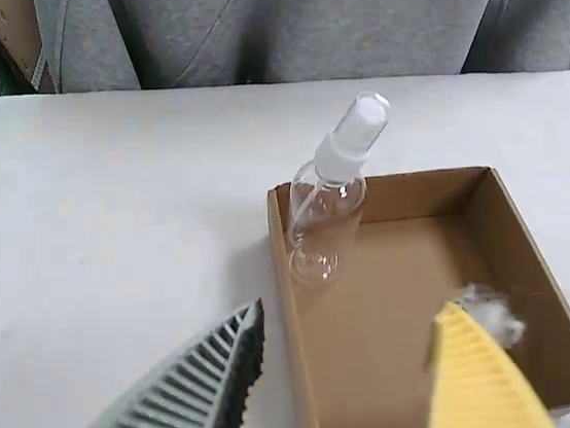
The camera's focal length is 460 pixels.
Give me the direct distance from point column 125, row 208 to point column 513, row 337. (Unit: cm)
around 27.1 centimeters
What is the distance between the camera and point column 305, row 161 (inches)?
around 14.3 inches
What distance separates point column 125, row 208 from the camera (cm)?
around 33.7 centimeters
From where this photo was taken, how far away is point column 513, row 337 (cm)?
around 27.7 centimeters
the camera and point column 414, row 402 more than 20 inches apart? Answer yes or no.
no
